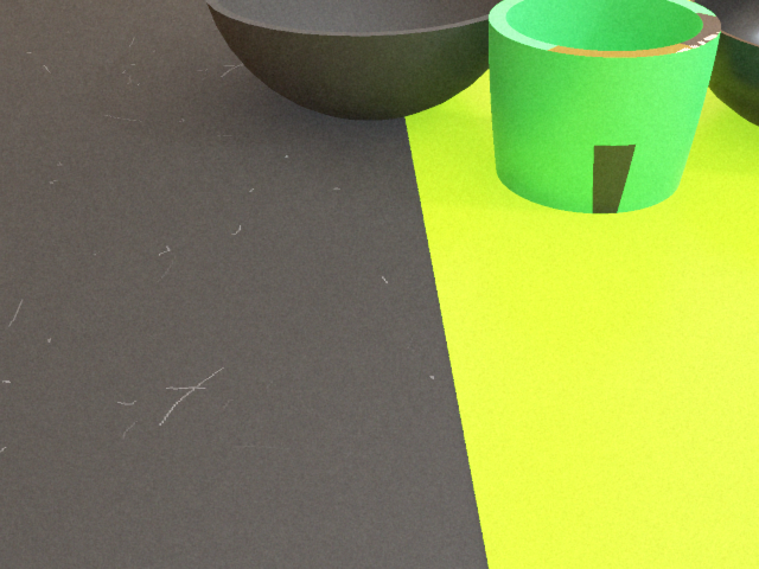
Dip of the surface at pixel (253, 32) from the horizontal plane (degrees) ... 74
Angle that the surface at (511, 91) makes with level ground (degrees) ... 86
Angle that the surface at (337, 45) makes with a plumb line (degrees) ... 16
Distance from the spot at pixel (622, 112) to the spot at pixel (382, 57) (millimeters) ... 71
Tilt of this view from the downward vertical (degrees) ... 57
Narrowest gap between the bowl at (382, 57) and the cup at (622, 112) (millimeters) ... 6
